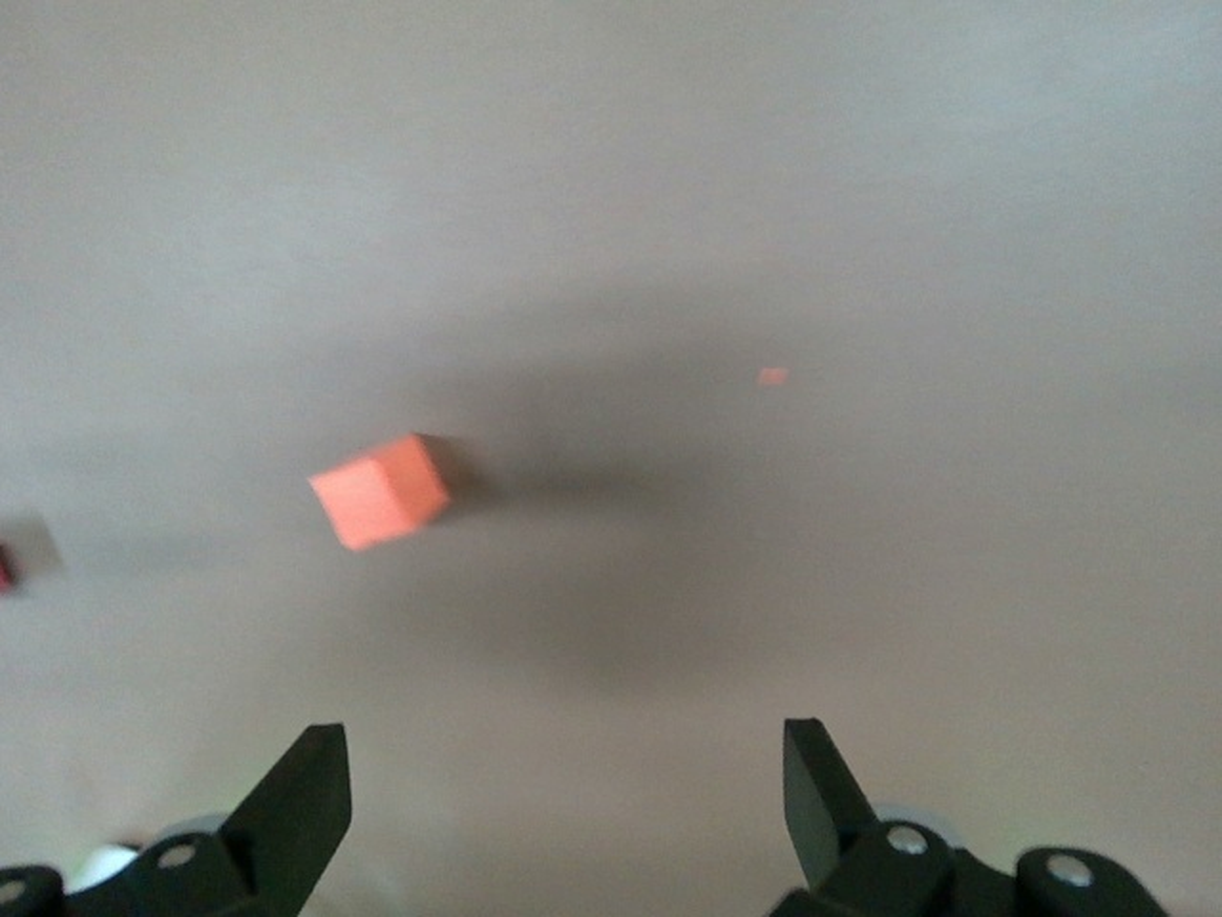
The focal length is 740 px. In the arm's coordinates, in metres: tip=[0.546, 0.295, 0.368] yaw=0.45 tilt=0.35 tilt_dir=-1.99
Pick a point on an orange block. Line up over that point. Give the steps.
Orange block: at (388, 491)
Where the gripper would land: (743, 368)
Gap right in the image ≈ -0.230 m
Gap up in the image ≈ -0.079 m
Image right, in the arm's axes = (cos(yaw), sin(yaw)) = (cos(0.45), sin(0.45)) = (0.900, 0.435)
Image up, in the arm's axes = (-sin(yaw), cos(yaw)) = (-0.435, 0.900)
Move = gap right * image right + gap up * image up = -0.230 * (0.900, 0.435) + (-0.079) * (-0.435, 0.900) = (-0.173, -0.171) m
Goal = tip + move = (0.546, 0.295) + (-0.173, -0.171) = (0.373, 0.124) m
Length of the move = sqrt((-0.173)^2 + (-0.171)^2) = 0.243 m
Lined up before the move (within 0.02 m)? 0.243 >= 0.02, so no
